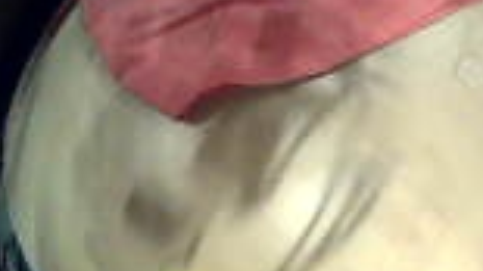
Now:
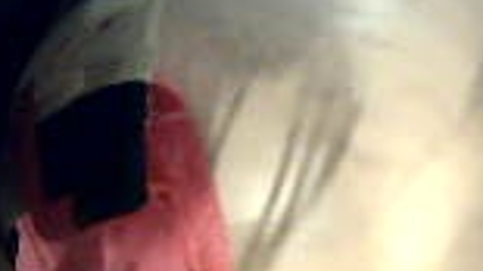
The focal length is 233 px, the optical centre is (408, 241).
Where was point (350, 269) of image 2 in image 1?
out of view
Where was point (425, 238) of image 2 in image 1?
out of view
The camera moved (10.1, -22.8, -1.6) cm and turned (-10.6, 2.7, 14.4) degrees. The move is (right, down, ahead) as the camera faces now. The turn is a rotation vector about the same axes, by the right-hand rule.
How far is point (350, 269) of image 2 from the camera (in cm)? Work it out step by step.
Match in image 1: out of view, so can't triangulate
Depth: about 13.2 cm
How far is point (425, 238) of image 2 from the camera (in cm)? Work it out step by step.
Match in image 1: out of view, so can't triangulate
Depth: about 15.2 cm
